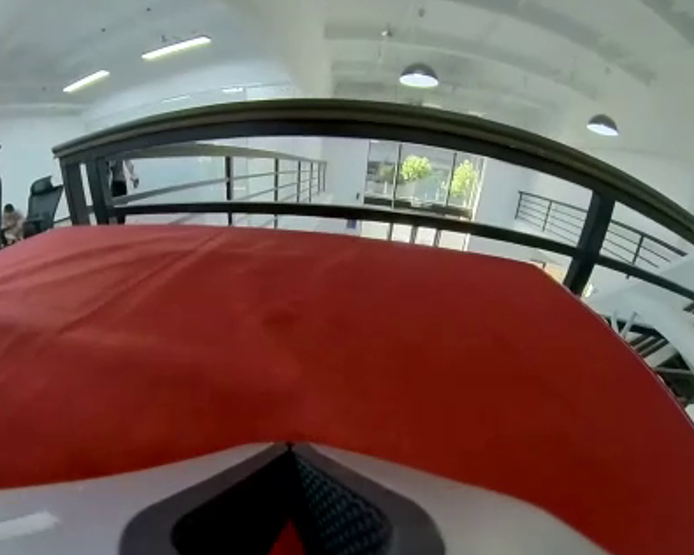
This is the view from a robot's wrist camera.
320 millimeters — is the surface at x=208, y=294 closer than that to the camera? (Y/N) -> Y
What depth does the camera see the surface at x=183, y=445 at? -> 104 millimeters
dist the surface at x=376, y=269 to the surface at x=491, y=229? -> 434 millimeters
